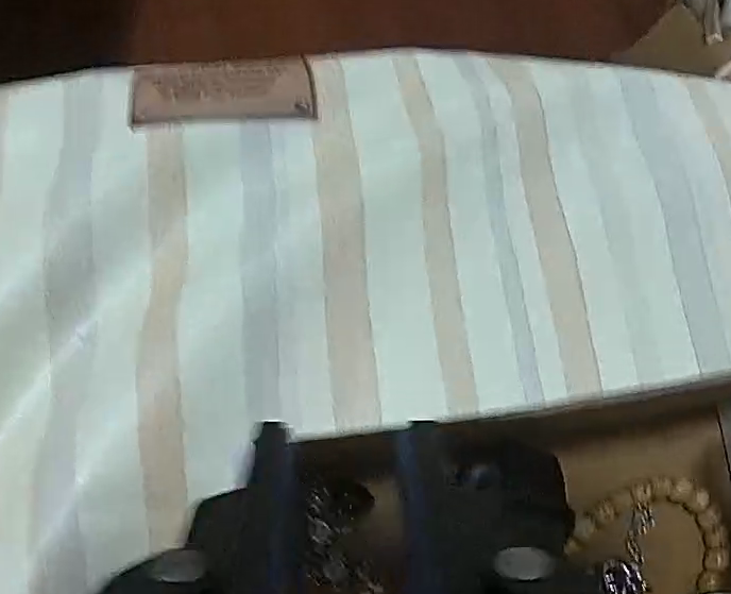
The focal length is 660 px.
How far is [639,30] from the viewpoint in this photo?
0.902 m

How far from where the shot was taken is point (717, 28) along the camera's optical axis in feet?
2.052

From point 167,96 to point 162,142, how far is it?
0.023 metres

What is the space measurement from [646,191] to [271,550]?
0.739ft

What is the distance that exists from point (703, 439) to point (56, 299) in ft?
0.790

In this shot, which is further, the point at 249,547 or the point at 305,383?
the point at 305,383

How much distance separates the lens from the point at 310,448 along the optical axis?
0.151 m

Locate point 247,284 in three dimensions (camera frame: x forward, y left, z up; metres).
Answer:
(0.218, 0.040, 0.004)

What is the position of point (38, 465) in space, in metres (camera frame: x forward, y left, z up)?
(0.187, 0.105, -0.056)

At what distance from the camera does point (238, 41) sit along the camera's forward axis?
2.654 ft

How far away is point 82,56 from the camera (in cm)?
77.7

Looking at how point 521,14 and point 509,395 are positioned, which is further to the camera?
point 521,14

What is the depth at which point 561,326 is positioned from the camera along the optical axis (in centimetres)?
23.0

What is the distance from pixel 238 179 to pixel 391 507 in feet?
0.415

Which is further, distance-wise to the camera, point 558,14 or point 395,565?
point 558,14

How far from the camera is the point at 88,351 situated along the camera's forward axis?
0.204 metres

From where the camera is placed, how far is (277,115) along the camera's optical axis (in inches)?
9.52

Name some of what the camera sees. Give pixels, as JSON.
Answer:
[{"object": "silver chain", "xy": [326, 528]}]
